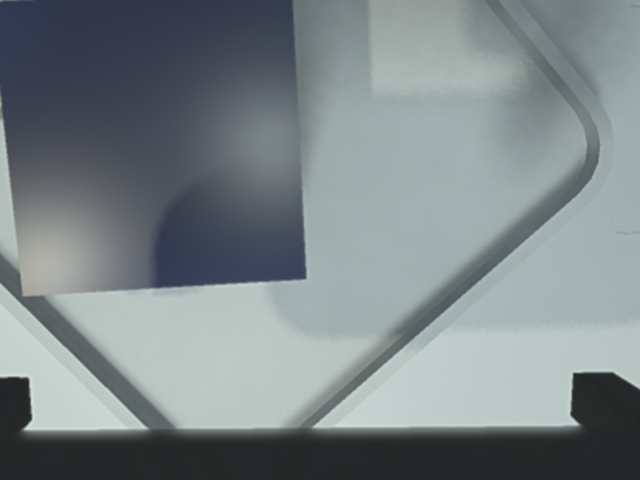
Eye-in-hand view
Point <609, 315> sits twenty centimetres from the camera.
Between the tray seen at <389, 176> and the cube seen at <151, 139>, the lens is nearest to the cube.
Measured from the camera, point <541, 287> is nineteen centimetres away.
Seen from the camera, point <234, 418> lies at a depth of nineteen centimetres.
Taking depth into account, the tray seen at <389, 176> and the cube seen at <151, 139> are eight centimetres apart.
